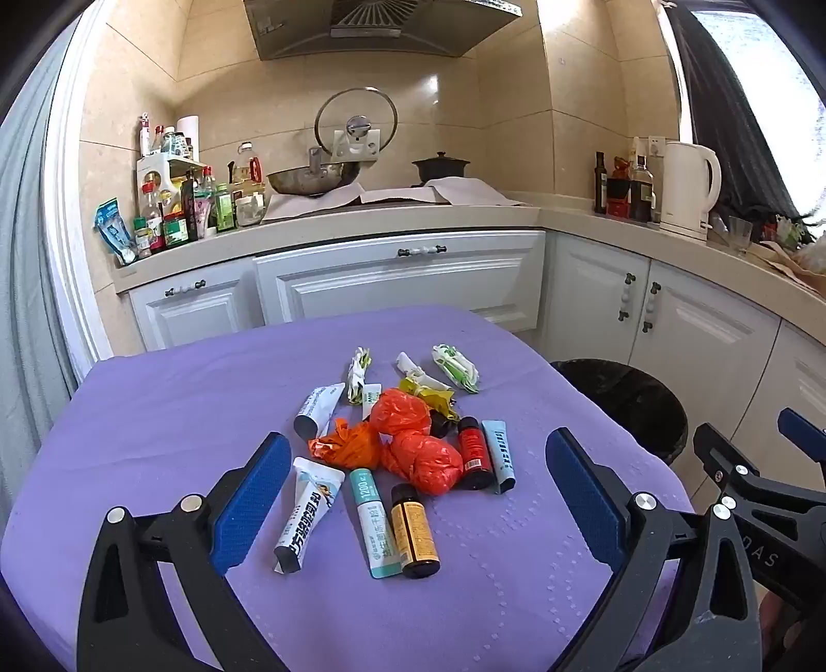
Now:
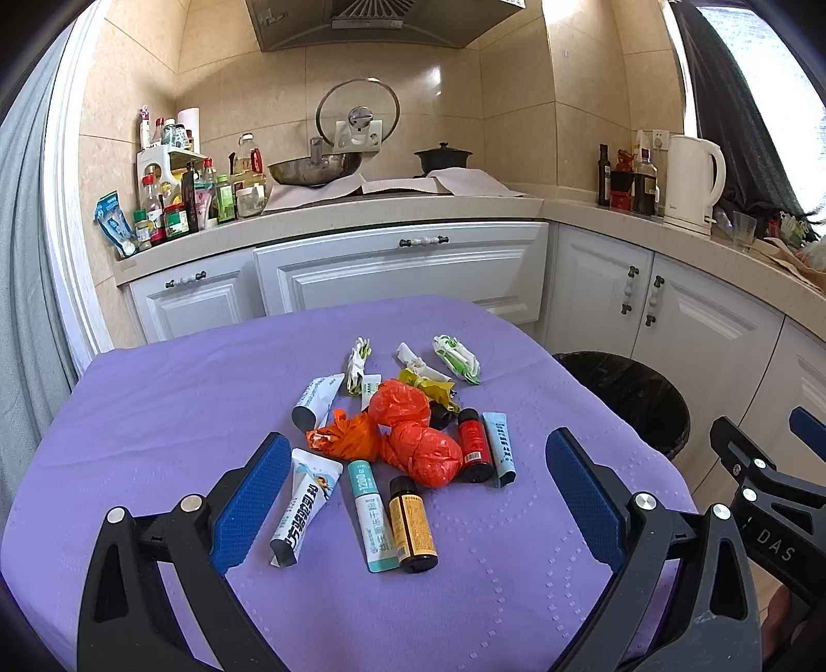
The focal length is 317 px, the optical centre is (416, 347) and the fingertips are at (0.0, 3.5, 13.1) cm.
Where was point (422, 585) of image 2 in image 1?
[424, 590]
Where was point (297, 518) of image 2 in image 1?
[301, 525]
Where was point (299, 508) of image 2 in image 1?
[303, 516]
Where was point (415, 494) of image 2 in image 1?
[416, 501]
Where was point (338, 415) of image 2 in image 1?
[340, 424]
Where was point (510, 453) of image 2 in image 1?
[510, 460]
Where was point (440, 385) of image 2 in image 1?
[439, 394]
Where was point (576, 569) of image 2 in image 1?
[577, 572]
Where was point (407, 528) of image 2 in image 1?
[409, 534]
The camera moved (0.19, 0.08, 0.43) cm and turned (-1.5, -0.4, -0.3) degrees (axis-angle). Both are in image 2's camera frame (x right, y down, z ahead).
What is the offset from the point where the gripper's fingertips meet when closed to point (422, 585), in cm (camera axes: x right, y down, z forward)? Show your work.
Same point in image 1: (424, 590)
Lens distortion: too large to triangulate
Depth ≈ 15.5 cm
Right of the camera ≈ 0.3 cm
Down from the camera ≈ 14.7 cm
From the fingertips = (right, down, depth) - fingertips = (0.3, 14.7, 15.5) - (0.0, 3.5, 13.1) = (0.3, 11.2, 2.4) cm
If I closed now, would that point be between the fingertips? no
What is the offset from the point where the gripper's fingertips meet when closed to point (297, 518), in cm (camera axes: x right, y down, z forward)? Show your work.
Same point in image 1: (301, 525)
Lens distortion: too large to triangulate
Depth ≈ 16.5 cm
Right of the camera ≈ -7.4 cm
Down from the camera ≈ 10.5 cm
From the fingertips = (right, down, depth) - fingertips = (-7.4, 10.5, 16.5) - (0.0, 3.5, 13.1) = (-7.4, 7.0, 3.4) cm
If I closed now, would that point be between the fingertips? no
